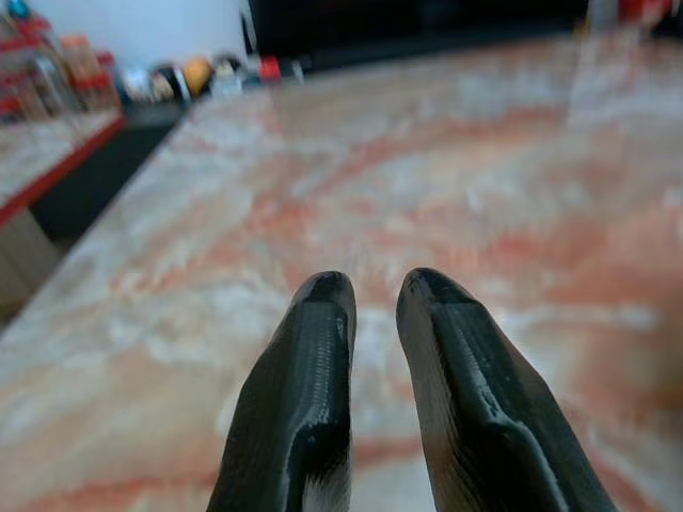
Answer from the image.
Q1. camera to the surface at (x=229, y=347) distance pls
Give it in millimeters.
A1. Around 248 millimeters.

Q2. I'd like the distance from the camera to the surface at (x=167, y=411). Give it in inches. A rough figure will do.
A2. Around 9 inches.

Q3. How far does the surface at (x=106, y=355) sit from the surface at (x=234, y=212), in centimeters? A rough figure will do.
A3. Around 17 centimeters.

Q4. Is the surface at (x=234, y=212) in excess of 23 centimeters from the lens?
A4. Yes.

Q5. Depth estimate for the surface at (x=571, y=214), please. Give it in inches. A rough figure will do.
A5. Around 12 inches.

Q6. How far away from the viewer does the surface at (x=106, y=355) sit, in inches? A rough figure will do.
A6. Around 10 inches.

